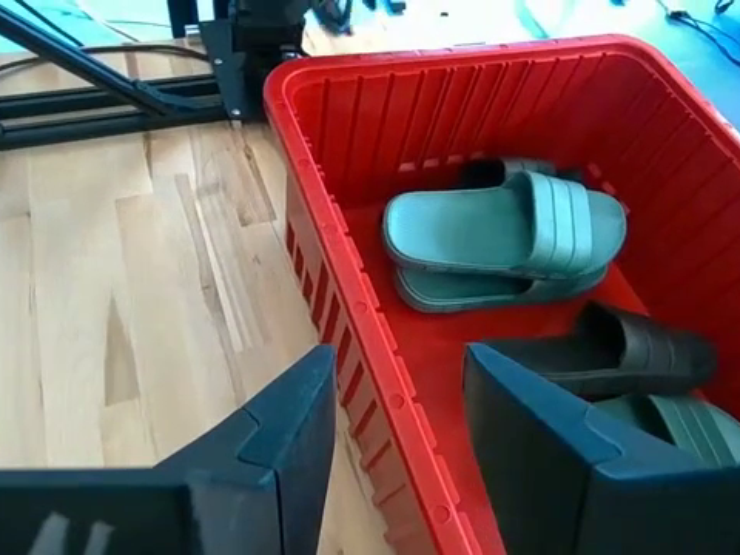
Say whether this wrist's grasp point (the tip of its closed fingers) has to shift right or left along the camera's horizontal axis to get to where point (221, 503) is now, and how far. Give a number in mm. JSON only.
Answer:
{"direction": "left", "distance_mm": 20}

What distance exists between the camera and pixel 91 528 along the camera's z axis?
0.04 meters

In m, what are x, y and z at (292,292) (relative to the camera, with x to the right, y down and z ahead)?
(-0.089, 0.017, 0.569)

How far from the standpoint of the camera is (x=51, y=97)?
26.30 inches

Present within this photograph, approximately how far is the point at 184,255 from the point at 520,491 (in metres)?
0.56

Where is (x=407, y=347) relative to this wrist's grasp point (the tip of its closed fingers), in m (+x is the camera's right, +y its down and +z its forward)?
(0.032, 0.056, 0.426)

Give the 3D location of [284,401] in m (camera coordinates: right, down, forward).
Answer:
(-0.013, 0.019, 0.075)

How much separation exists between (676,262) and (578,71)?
9.49 inches

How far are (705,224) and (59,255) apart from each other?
0.70 meters

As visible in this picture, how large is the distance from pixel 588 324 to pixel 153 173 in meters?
0.55

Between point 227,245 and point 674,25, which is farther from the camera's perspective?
point 674,25

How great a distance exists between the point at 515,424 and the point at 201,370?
0.47m

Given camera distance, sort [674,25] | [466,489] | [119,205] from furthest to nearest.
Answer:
[674,25] > [119,205] > [466,489]

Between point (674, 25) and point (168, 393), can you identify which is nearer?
point (168, 393)

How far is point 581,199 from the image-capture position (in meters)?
0.53

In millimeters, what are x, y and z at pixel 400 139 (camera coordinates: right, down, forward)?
(33, -153, 558)

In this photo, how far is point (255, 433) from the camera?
6.5cm

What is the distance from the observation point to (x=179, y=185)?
2.067 ft

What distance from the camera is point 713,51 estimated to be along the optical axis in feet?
9.25

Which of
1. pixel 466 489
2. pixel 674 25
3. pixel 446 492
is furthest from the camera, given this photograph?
pixel 674 25

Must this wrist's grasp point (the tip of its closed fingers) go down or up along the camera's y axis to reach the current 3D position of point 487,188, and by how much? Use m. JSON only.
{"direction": "up", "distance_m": 0.115}

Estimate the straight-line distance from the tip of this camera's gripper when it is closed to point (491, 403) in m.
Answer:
0.02

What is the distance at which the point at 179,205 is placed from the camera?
61.3 cm

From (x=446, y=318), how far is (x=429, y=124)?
0.22 metres

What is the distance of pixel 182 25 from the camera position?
2.618 feet

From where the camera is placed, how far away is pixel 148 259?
566 millimetres

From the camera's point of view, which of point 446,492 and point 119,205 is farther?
point 119,205
